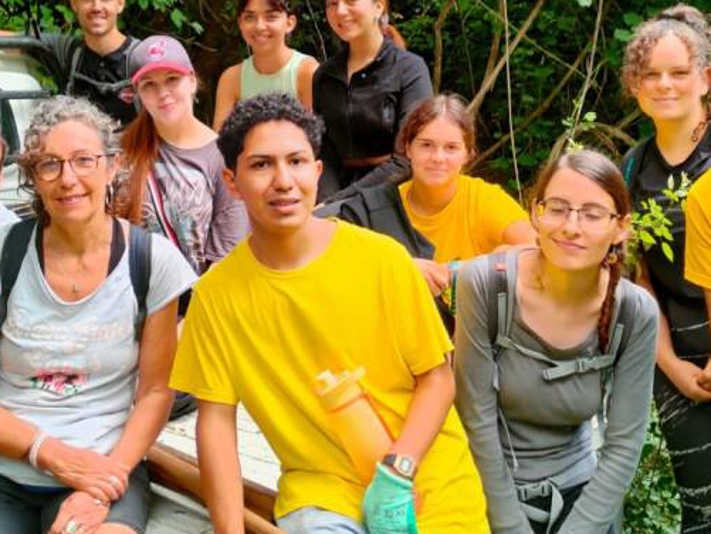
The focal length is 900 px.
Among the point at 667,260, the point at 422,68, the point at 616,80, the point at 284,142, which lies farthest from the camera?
the point at 616,80

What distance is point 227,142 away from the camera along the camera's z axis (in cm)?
249

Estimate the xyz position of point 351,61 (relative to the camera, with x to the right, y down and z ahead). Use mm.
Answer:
(-18, -859, 3704)

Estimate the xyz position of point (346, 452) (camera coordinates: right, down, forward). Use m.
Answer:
(-0.03, 0.47, 2.38)

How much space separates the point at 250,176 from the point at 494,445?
0.97 m

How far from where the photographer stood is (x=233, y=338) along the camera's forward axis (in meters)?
2.42

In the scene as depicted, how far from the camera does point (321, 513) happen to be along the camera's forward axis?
2.32 metres

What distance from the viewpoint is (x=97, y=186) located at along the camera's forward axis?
2571 millimetres

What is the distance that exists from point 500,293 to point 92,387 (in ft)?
3.86

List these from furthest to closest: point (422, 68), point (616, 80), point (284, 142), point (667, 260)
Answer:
point (616, 80) → point (422, 68) → point (667, 260) → point (284, 142)

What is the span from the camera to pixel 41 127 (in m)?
2.55

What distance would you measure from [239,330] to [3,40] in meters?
2.35

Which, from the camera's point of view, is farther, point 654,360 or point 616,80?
point 616,80

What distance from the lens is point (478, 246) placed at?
3.21 metres

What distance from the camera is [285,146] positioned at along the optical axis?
2.35m

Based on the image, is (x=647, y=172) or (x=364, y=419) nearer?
(x=364, y=419)

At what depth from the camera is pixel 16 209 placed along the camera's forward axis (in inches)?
147

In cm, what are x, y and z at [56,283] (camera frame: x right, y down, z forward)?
(-87, 5, 258)

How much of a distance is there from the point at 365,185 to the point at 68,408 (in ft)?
4.70

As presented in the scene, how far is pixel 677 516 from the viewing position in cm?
379

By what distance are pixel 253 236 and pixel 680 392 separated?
4.94 feet

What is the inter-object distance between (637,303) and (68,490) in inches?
64.2
